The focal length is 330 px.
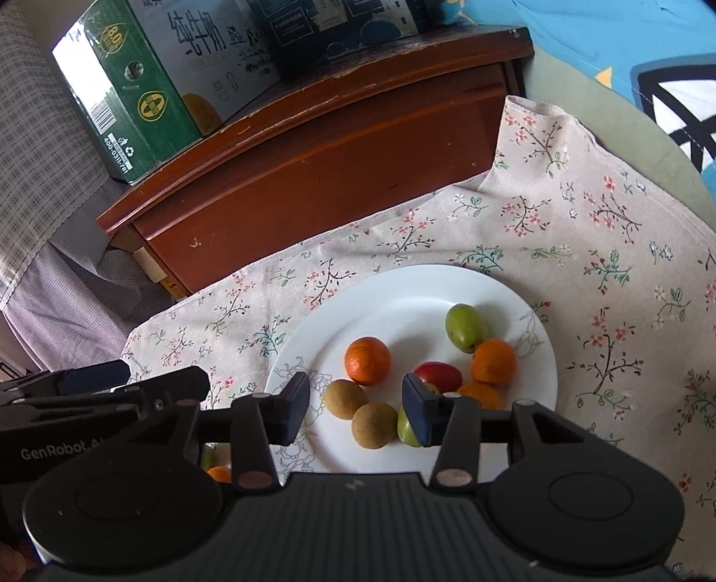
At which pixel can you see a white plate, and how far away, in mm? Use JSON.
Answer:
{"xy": [449, 287], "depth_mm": 256}

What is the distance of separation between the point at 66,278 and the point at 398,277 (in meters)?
0.551

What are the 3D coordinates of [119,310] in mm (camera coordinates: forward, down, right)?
(510, 33, -440)

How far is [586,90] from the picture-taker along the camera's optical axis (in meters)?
0.177

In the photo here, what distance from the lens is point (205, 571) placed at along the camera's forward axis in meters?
0.031

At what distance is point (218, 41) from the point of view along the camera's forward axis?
303 mm

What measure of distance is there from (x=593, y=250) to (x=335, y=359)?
231mm

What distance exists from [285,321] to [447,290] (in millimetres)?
154

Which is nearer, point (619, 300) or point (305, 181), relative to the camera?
point (619, 300)

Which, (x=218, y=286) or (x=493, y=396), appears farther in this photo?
(x=218, y=286)

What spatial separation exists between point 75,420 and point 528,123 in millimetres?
342

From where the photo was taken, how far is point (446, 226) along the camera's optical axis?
32.0 cm

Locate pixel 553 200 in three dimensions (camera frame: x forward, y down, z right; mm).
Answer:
(274, -87, 185)

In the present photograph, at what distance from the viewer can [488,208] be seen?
302mm

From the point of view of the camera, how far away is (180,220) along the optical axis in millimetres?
336

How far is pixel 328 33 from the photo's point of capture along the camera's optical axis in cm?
39.8

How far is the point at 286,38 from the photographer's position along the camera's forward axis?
41.9 centimetres

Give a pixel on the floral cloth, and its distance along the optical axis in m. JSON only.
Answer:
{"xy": [608, 214], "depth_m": 0.199}

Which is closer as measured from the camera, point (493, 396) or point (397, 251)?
point (493, 396)
